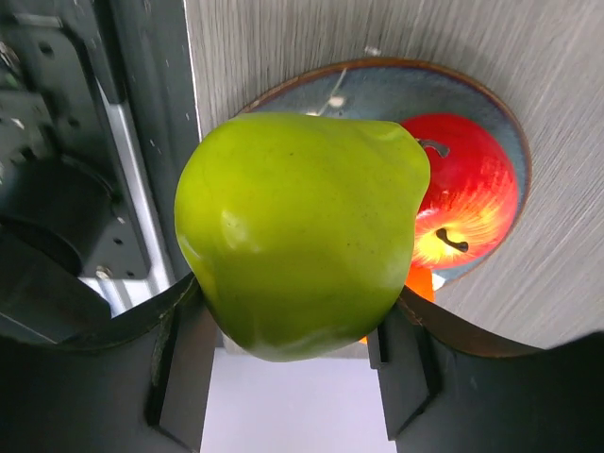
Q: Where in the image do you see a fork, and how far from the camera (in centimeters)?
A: Can't see any fork.
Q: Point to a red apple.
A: (462,203)
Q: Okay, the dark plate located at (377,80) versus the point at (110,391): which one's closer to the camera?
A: The point at (110,391).
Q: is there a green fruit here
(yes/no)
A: Yes.
